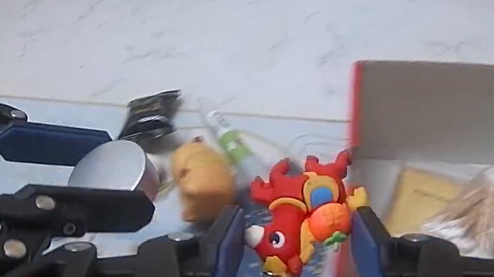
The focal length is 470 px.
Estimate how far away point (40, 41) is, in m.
0.59
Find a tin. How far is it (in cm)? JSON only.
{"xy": [114, 172], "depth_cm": 18.9}
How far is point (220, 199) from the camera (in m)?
0.35
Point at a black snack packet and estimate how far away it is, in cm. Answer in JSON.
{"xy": [152, 112], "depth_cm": 42.2}
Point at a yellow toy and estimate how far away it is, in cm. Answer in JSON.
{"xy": [203, 182], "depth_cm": 34.3}
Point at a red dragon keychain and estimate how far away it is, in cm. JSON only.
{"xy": [301, 213], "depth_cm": 14.9}
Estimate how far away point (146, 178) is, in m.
0.19
